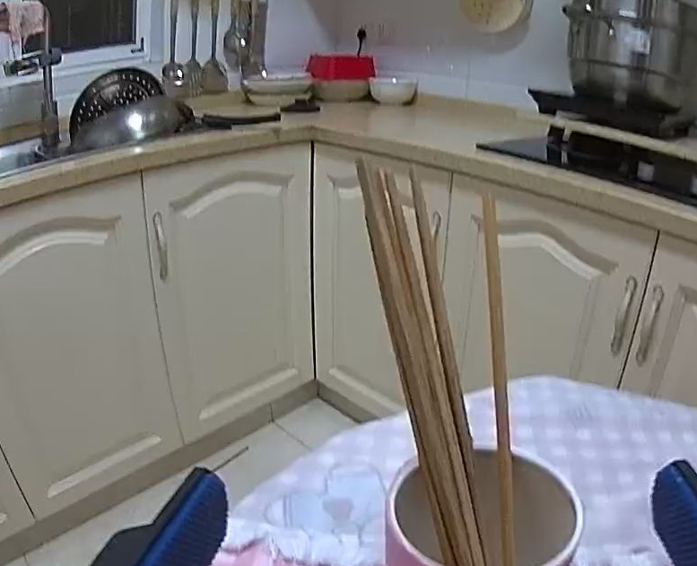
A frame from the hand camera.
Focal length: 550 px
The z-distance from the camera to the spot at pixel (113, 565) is 0.080 metres.
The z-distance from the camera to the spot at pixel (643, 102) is 0.928 metres.
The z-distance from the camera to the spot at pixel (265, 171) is 1.221 metres.
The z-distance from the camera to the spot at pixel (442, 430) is 0.232 metres.
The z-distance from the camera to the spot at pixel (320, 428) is 1.491 metres.
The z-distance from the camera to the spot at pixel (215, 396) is 1.327 metres.
